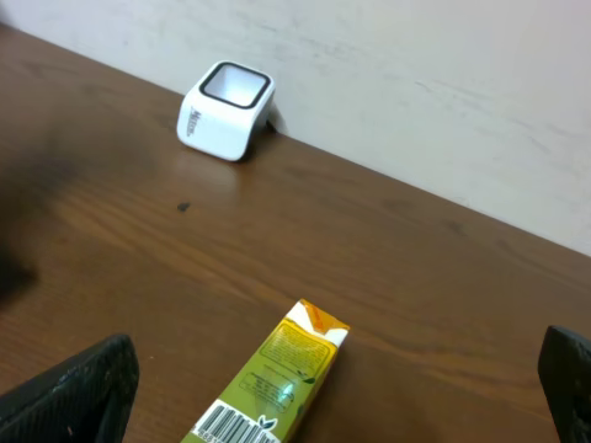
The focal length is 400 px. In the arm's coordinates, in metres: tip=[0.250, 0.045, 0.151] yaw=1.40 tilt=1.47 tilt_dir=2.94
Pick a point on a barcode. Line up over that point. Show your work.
Barcode: at (221, 422)
Where the gripper would land: below the picture
Offset right in the picture ≈ -0.021 m
Offset up in the picture ≈ 0.045 m
Picture right, in the arm's axes = (cos(yaw), sin(yaw)) = (cos(1.40), sin(1.40)) = (0.170, 0.985)
Picture up, in the arm's axes = (-sin(yaw), cos(yaw)) = (-0.985, 0.170)
Move = offset right × picture right + offset up × picture up = -0.021 × (0.170, 0.985) + 0.045 × (-0.985, 0.170) = (-0.048, -0.013) m
Target = tip + move = (0.250, 0.045) + (-0.048, -0.013) = (0.202, 0.032) m
Length of the move = √((-0.048)² + (-0.013)²) = 0.050 m
Lined up already (within 0.02 m)? 0.050 ≥ 0.02, so no
